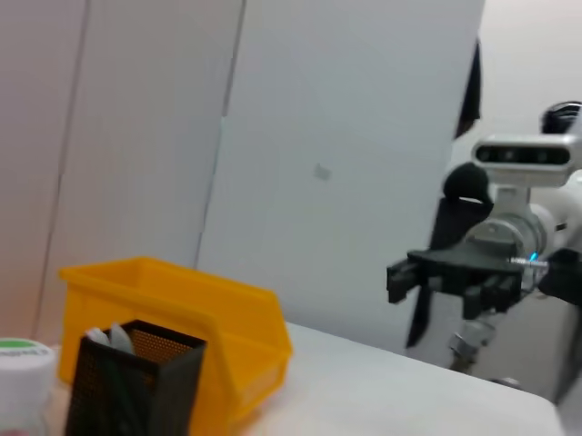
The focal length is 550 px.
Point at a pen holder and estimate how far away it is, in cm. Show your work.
Location: (140, 394)
Edge pixels: (76, 373), (196, 394)
Size in pixels = √((196 − 76)² + (394 − 373)²) = 122 px
Real size ≈ 9.6 cm
Depth = focal length × real size ÷ size in pixels = 550 × 9.6 ÷ 122 = 43.3 cm
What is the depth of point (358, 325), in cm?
97.1
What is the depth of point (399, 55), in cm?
91.8
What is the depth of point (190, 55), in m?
0.826
